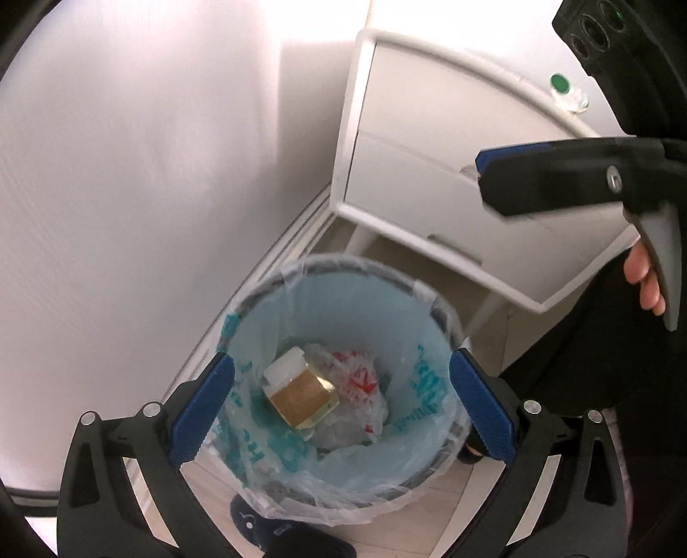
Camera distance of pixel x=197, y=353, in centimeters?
39.2
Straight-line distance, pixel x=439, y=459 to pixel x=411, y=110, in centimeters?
33.1
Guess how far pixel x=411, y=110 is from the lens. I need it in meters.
0.224
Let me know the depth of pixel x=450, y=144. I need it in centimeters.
23.3
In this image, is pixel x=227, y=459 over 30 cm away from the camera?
No
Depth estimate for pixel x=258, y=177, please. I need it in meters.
0.359
